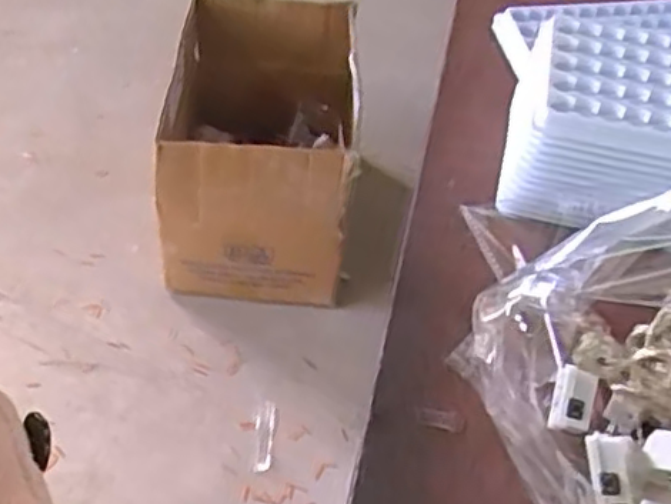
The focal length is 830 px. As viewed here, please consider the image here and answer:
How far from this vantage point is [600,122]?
421mm

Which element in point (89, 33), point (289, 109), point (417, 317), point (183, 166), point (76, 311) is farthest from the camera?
point (89, 33)

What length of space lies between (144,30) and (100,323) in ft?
2.637

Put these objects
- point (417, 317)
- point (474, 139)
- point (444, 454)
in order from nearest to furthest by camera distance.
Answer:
point (444, 454)
point (417, 317)
point (474, 139)

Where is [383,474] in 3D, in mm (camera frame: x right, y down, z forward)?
(19, 95, 362)

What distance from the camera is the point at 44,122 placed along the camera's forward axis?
1.512 m

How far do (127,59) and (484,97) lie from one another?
1381mm

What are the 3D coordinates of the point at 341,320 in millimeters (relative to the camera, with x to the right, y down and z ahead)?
(7, 102, 1257)

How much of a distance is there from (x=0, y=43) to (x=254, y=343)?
0.917 metres

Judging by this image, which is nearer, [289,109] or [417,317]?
[417,317]

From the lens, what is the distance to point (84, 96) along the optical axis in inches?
64.25

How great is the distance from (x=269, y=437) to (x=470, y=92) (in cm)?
72.3

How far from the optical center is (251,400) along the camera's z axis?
1179 mm

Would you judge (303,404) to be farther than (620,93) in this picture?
Yes

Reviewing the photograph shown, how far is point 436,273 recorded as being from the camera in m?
0.442

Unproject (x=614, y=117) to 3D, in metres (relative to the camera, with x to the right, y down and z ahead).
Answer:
(0.135, -0.066, 0.424)

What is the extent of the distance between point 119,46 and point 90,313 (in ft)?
2.537

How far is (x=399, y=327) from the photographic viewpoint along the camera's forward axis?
416 mm

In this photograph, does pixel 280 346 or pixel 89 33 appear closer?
pixel 280 346

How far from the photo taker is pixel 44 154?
4.767 feet

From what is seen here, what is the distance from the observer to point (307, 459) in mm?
1135

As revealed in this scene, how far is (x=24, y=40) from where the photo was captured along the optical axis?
1.735 meters

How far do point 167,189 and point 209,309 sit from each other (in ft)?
0.754
